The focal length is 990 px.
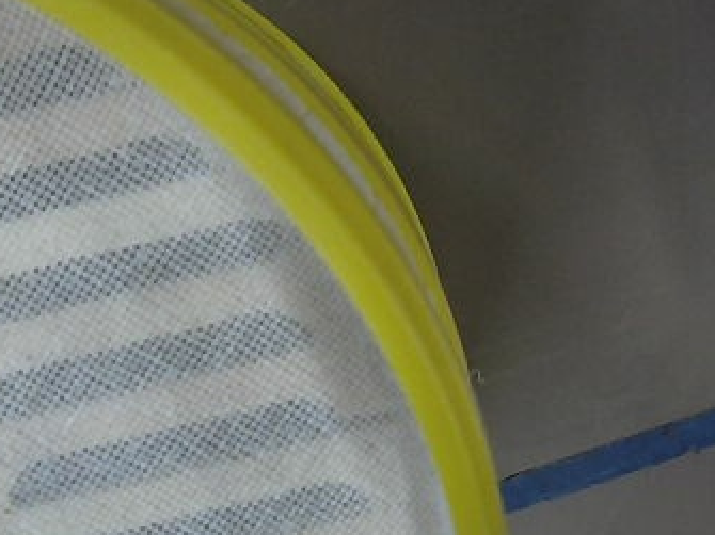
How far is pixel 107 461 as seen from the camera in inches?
6.60

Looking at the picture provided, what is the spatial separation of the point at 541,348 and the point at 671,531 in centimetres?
6.4

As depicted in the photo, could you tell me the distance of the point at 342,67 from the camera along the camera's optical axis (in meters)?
0.237

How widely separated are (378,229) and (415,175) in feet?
0.382

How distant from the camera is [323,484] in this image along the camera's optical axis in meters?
0.168

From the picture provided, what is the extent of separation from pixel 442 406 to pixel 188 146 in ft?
0.187

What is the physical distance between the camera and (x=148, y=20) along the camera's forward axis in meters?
0.118

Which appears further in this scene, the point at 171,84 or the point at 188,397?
the point at 188,397

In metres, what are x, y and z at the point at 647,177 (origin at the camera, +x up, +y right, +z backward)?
(0.022, 0.072, -0.241)

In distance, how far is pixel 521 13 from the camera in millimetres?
233

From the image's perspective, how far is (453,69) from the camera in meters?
0.236

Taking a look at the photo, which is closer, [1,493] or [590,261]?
[1,493]

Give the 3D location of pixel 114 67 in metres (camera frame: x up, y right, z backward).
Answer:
(0.030, -0.036, -0.149)

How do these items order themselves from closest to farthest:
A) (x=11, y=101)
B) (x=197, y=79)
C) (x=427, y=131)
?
(x=197, y=79), (x=11, y=101), (x=427, y=131)

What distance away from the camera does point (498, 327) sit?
0.823 ft

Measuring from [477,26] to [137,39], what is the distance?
132mm

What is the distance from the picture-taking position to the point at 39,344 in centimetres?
16.3

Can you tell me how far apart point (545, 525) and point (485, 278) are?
0.070 meters

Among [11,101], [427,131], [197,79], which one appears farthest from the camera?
[427,131]

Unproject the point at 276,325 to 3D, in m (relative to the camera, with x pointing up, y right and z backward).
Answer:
(-0.009, -0.013, -0.161)

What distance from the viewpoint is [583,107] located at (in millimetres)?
238

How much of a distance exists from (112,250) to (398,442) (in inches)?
2.18

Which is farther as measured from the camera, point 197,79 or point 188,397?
point 188,397
